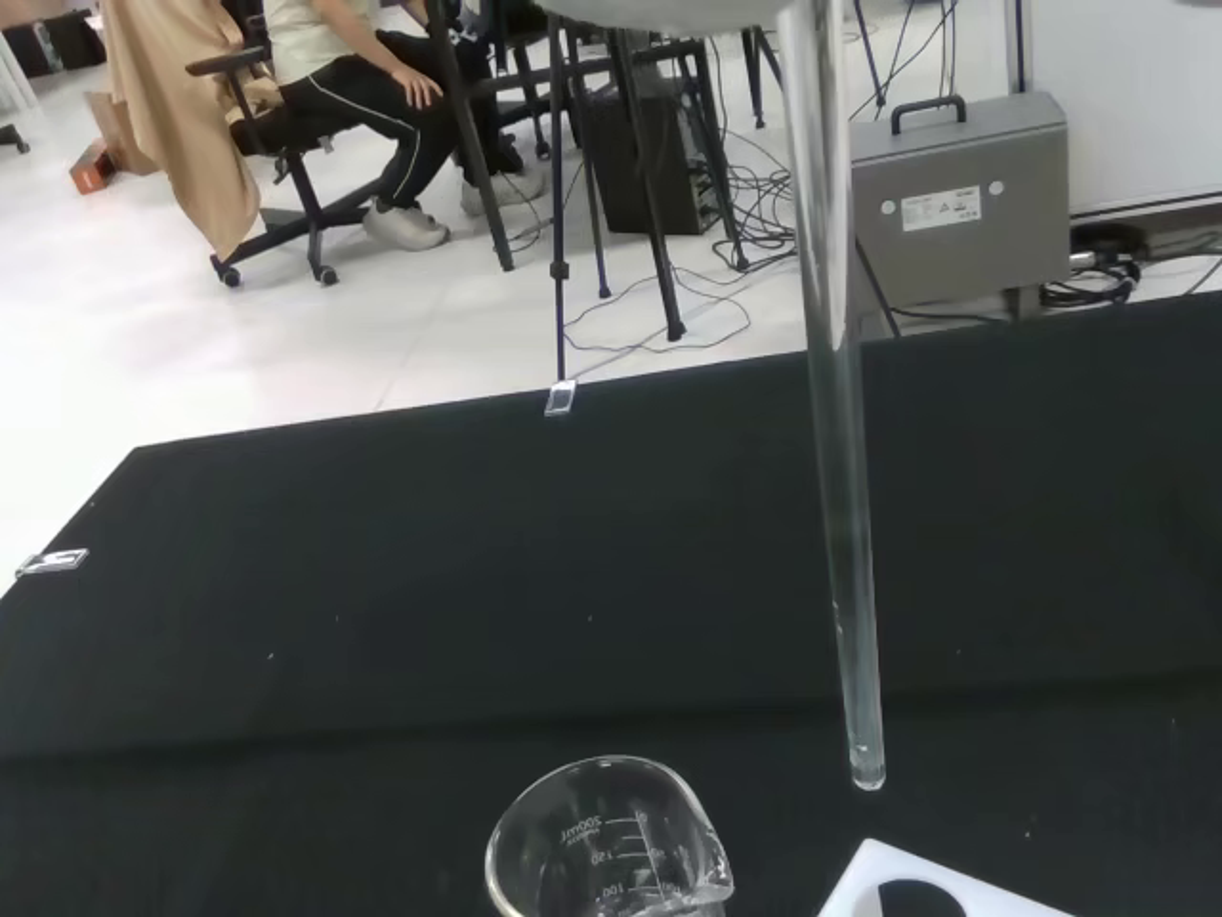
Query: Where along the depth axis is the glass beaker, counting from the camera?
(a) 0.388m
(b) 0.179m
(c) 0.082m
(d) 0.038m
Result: (a) 0.388m
